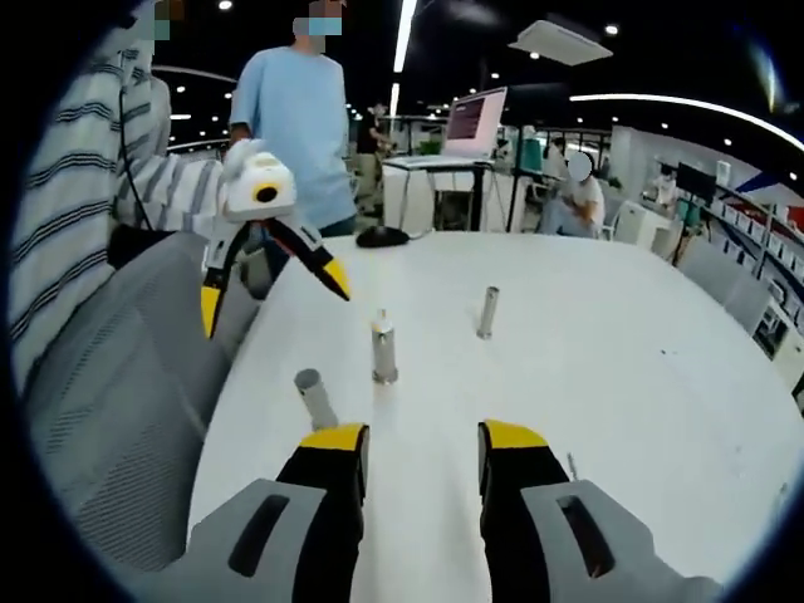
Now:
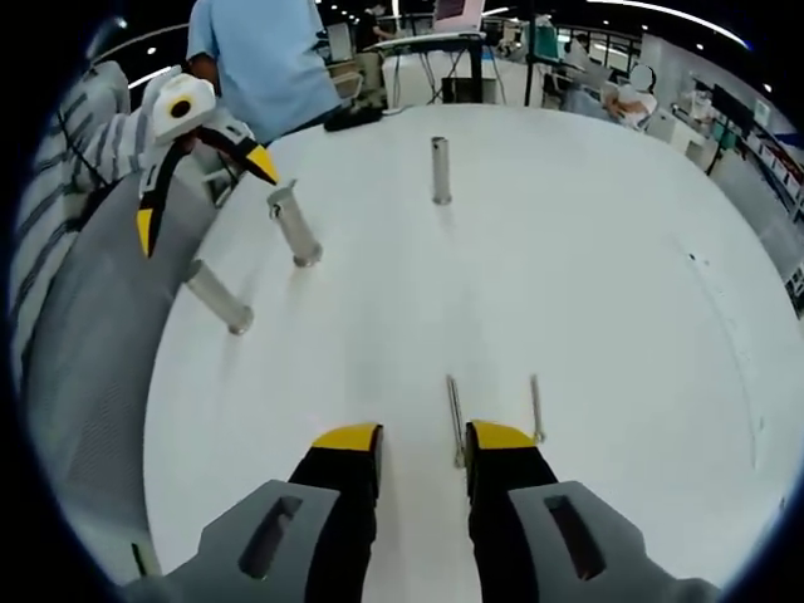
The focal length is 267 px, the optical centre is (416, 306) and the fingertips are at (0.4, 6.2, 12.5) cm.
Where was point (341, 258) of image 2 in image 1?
[415, 379]
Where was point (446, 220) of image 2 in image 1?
[490, 351]
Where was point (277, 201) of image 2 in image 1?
[381, 330]
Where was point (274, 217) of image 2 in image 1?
[375, 342]
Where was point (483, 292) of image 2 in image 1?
[526, 404]
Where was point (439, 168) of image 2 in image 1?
[488, 312]
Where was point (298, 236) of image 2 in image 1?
[388, 360]
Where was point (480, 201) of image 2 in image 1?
[511, 334]
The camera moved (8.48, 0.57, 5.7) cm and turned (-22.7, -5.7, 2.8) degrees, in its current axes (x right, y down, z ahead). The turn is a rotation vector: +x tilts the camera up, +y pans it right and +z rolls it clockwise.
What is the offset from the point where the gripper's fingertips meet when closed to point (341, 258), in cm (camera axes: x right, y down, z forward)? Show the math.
Same point in image 1: (415, 379)
Lens distortion: small
Without the rotation = (415, 379) rotated by (22.7, 5.7, -2.8) degrees = (443, 271)
Parallax in x = 443 - 341 = 102 px
Pixels from centre = 443 - 416 = 27 px
Depth = (focal length × move right - pixels from centre × move ahead) / parallax = (267 × 8.48 - 27 × 5.7) / 102 = (2264.16 - 153.9) / 102 = 2110.26 / 102 = 20.7 cm
Right of the camera ≈ -6.1 cm
Down from the camera ≈ -3.9 cm
Offset = (right, down, depth) - fingertips = (-6.1, -3.9, 20.7) - (0.4, 6.2, 12.5) = (-6.5, -10.1, 8.2) cm
Is that point where the fingertips would close? no
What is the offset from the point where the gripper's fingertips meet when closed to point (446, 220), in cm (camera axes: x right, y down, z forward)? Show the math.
Same point in image 1: (490, 351)
Lens distortion: small
Without the rotation = (490, 351) rotated by (22.7, 5.7, -2.8) degrees = (521, 239)
Parallax in x = 521 - 446 = 75 px
Pixels from centre = 521 - 416 = 105 px
Depth = (focal length × move right - pixels from centre × move ahead) / parallax = (267 × 8.48 - 105 × 5.7) / 75 = (2264.16 - 598.5) / 75 = 1665.66 / 75 = 22.2 cm
Right of the camera ≈ 2.6 cm
Down from the camera ≈ -7.4 cm
Offset = (right, down, depth) - fingertips = (2.6, -7.4, 22.2) - (0.4, 6.2, 12.5) = (2.2, -13.6, 9.7) cm
Is that point where the fingertips would close? no
